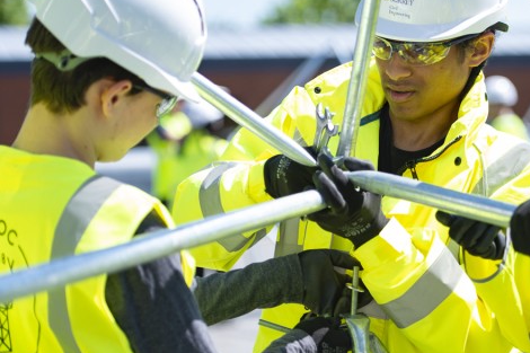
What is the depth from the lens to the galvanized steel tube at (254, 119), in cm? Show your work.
Edges: (191, 78), (313, 166)
True size parallel to the image plane ≈ 37.1 cm
Apparent size = √((313 − 191)² + (166 − 78)²) = 150 px
Focal length ≈ 1020 px
Depth = focal length × true size ÷ apparent size = 1020 × 37.1 ÷ 150 = 252.3 cm
